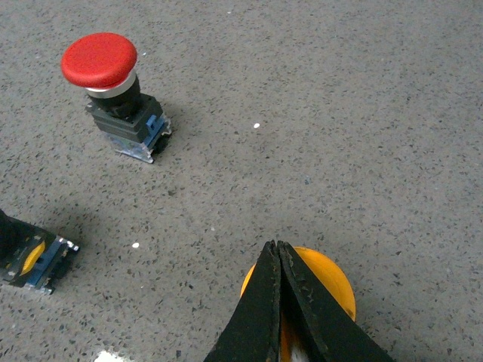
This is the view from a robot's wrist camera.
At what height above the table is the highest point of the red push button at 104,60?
Roughly 7.6 centimeters.
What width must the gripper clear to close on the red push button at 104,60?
Roughly 3.7 centimeters.
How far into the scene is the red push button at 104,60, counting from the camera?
Roughly 15.4 centimeters.
